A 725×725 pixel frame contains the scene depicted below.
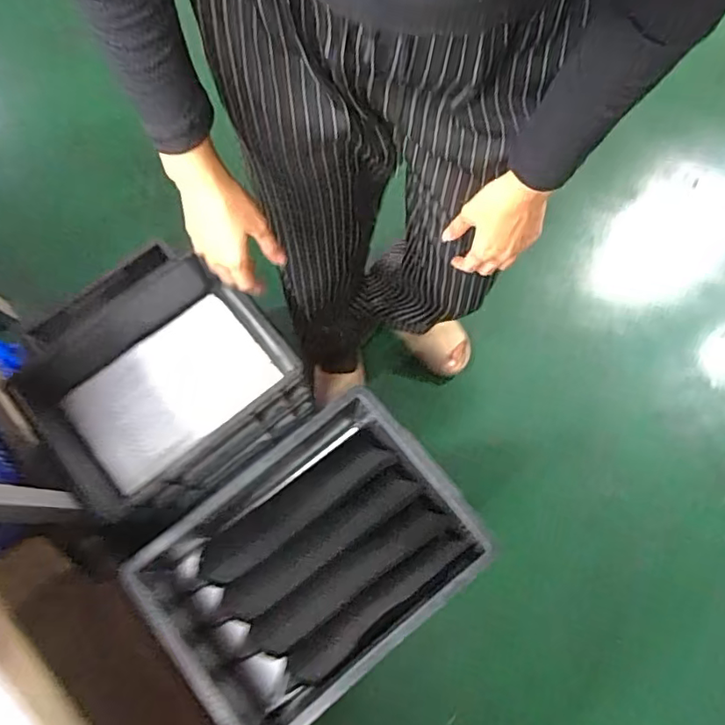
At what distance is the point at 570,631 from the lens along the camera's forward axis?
109.5cm

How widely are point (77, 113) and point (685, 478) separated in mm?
1767

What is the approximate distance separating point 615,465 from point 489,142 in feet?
3.00

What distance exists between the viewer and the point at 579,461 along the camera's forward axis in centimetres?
121.9

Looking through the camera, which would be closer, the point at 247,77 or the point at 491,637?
the point at 247,77

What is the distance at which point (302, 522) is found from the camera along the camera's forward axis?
64.6 centimetres

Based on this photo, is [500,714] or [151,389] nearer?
[151,389]

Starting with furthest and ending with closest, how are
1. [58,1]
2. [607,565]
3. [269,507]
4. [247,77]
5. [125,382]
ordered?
[58,1]
[607,565]
[125,382]
[269,507]
[247,77]

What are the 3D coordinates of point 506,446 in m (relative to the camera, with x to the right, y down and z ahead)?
(0.316, 0.187, 1.224)

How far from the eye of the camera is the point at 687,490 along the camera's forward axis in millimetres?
1182

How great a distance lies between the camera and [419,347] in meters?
1.21

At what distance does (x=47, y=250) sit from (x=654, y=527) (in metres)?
1.68

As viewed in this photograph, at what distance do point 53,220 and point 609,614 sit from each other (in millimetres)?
1705

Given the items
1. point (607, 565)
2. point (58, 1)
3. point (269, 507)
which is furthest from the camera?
point (58, 1)

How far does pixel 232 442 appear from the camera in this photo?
32.66 inches

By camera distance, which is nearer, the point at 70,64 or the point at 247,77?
the point at 247,77

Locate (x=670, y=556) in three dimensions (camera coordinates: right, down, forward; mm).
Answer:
(645, 408, 1157)

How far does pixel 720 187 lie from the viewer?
4.554ft

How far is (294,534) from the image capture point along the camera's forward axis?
0.64 meters

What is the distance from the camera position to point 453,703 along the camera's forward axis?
1.04 m

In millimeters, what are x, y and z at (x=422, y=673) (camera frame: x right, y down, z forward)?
(120, 619, 1062)

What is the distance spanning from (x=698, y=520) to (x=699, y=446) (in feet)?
0.51

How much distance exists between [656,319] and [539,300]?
10.94 inches
